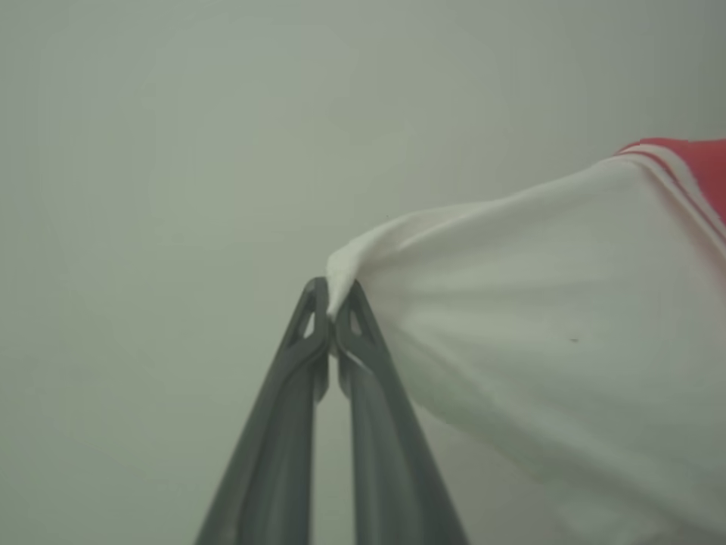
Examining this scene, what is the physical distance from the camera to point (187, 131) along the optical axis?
15.55 inches

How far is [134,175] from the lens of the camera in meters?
0.39

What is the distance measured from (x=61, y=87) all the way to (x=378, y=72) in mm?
356

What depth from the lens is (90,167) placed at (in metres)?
0.38

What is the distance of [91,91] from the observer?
38.0 centimetres

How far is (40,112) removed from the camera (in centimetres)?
37.0

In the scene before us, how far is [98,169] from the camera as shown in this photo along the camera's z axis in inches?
15.13

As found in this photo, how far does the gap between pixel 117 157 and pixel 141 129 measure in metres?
0.04

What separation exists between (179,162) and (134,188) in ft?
0.19

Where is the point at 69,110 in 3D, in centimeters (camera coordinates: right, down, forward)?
(-32.3, -17.8, 37.7)

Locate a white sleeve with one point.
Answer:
(545,340)

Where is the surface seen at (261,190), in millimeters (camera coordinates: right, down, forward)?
(-117, -94, 417)

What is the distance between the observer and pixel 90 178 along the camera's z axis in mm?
384

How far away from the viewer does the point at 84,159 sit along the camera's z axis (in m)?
0.38
